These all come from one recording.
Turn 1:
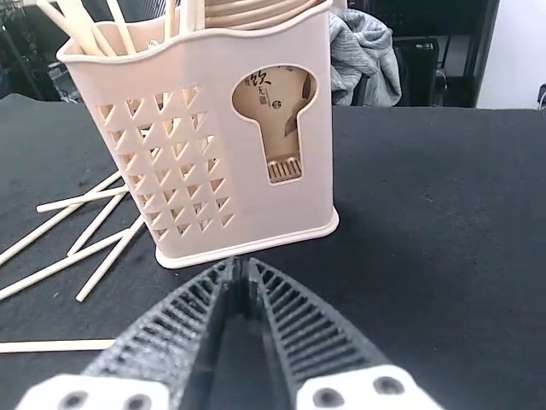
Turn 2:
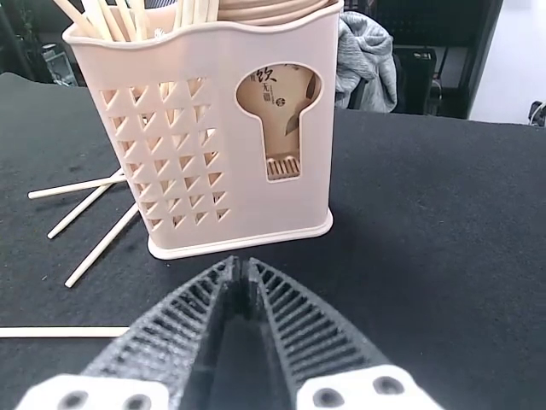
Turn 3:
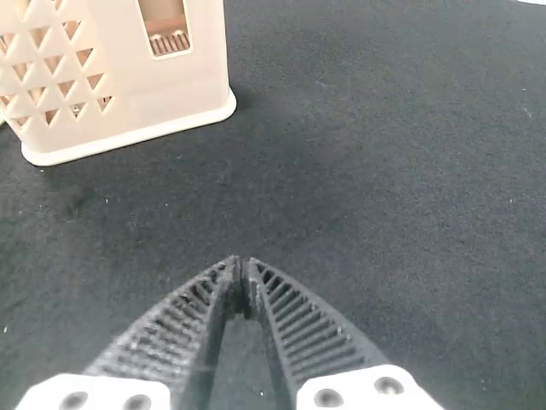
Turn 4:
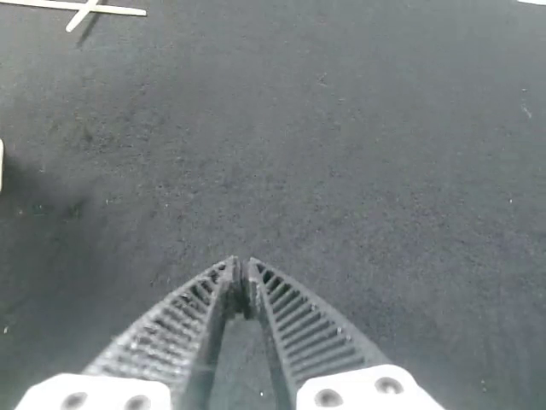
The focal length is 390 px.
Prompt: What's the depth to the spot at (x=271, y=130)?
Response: around 253 millimetres

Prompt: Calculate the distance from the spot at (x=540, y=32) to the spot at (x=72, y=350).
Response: around 395 millimetres

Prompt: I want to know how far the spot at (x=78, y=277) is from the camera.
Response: around 198 millimetres

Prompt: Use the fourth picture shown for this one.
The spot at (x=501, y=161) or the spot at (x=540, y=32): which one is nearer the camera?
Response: the spot at (x=501, y=161)

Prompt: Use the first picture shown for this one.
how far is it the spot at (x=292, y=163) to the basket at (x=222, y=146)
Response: around 52 millimetres

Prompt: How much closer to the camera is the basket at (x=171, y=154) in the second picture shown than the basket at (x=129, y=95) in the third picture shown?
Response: 36 millimetres

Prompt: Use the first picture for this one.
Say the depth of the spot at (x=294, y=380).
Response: around 82 millimetres

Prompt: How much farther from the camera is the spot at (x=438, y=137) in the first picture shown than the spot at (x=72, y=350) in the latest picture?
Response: 183 millimetres

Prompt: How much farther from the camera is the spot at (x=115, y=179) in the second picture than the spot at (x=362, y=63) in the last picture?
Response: 58 millimetres

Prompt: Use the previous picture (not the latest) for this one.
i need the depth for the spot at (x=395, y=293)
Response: around 213 millimetres

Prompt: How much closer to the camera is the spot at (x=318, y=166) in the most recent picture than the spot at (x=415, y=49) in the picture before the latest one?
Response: 113 millimetres

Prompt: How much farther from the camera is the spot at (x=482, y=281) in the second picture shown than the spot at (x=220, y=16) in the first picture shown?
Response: 41 millimetres

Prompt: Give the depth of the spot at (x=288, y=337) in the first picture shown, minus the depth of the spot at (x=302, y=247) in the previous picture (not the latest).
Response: -137 millimetres

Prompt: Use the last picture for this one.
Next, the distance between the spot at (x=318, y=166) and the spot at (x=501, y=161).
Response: around 116 millimetres

